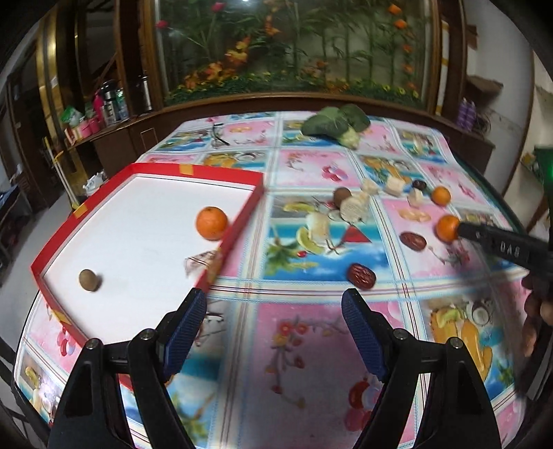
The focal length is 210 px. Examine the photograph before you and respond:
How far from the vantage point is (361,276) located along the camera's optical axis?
0.163 metres

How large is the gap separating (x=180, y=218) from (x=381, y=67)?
1.395 meters

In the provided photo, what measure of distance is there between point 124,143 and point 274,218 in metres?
1.409

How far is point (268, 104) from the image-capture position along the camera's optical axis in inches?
40.93

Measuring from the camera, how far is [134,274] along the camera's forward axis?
6.84 inches

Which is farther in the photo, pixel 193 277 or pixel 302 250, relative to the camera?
pixel 302 250

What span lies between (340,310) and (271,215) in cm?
12.9

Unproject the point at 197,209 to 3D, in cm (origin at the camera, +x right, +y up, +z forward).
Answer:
(-9.1, 3.0, 24.3)

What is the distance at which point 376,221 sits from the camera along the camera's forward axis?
224 millimetres

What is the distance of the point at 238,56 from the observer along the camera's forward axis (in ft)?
2.830

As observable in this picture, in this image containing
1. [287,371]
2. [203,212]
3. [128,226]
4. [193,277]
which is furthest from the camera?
[128,226]

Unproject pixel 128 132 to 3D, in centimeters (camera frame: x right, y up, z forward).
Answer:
(-92.5, 64.2, 100.8)

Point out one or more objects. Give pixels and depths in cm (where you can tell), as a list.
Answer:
- orange (446, 227): 18.4 cm
- small brown fruit (90, 280)
- red-rimmed white tray (241, 214): 20.5 cm

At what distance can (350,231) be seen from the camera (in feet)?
0.709

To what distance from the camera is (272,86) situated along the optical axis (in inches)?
40.07

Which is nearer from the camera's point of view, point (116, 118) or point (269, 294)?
point (269, 294)

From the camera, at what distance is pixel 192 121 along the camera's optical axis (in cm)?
52.2

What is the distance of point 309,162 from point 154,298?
289 mm
